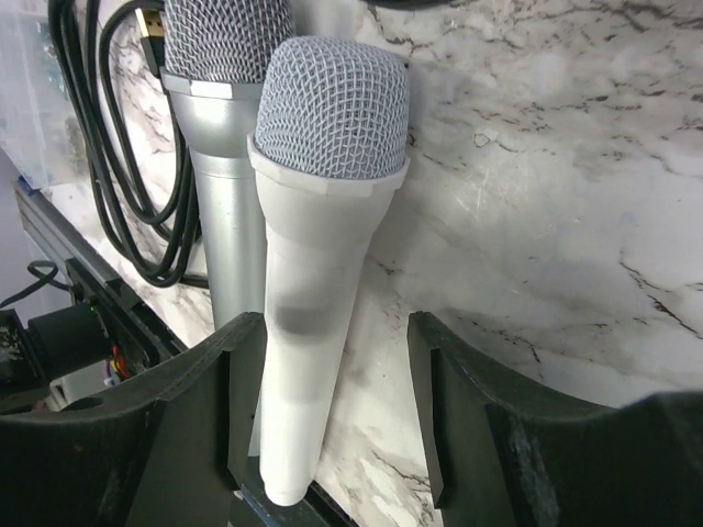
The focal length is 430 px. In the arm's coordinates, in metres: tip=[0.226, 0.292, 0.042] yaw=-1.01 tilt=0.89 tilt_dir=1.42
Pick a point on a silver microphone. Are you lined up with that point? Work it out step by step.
Silver microphone: at (221, 43)
Where the gripper would land if lowered straight down: (391, 296)
Gap right in the image: about -0.033 m
Gap up in the image: about 0.089 m
Image right, in the arm's axes = (cos(yaw), sin(yaw)) = (cos(-1.01), sin(-1.01)) = (0.532, -0.847)
Image up, in the arm's axes = (-sin(yaw), cos(yaw)) = (0.847, 0.532)
Move = gap right * image right + gap up * image up = -0.033 * (0.532, -0.847) + 0.089 * (0.847, 0.532) = (0.058, 0.075) m
Goal = tip + move = (0.226, 0.292) + (0.058, 0.075) = (0.284, 0.367) m
Distance to move = sqrt(0.058^2 + 0.075^2) = 0.095 m
Lined up (within 0.02 m)? 0.095 >= 0.02, so no
